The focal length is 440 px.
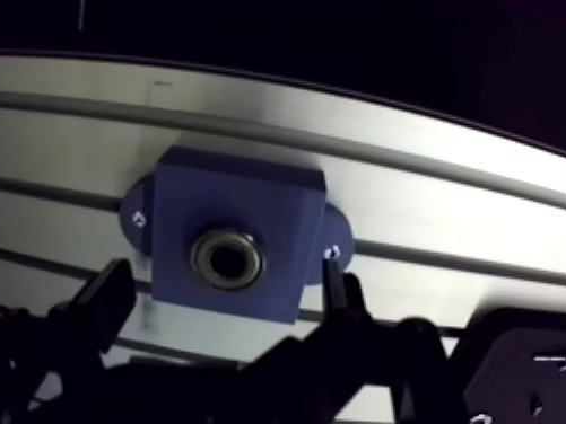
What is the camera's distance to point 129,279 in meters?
0.168

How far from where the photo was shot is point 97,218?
0.723ft

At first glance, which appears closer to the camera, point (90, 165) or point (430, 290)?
point (90, 165)

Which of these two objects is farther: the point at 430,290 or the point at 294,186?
the point at 430,290

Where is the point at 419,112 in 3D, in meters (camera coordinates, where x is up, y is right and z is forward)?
(0.047, 0.064, 0.193)

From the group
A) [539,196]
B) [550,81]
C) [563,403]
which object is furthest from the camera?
[563,403]

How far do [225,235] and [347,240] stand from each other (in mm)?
62

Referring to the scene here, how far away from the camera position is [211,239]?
0.612 ft

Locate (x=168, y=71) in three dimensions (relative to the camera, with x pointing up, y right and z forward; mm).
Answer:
(64, -52, 186)

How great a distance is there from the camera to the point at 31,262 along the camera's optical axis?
240mm

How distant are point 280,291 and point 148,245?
7.2cm

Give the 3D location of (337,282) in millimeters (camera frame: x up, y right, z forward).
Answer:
(-24, 18, 145)

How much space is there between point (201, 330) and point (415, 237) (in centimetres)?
13.6

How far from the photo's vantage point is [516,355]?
0.252 metres

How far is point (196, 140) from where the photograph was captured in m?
0.201

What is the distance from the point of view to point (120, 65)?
0.607 ft

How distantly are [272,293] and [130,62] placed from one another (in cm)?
13.0

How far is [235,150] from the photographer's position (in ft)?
0.664

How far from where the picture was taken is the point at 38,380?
12.1 cm

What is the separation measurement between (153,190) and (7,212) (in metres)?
0.104

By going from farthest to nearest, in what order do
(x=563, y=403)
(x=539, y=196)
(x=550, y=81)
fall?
(x=563, y=403)
(x=539, y=196)
(x=550, y=81)

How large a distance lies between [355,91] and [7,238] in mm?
219
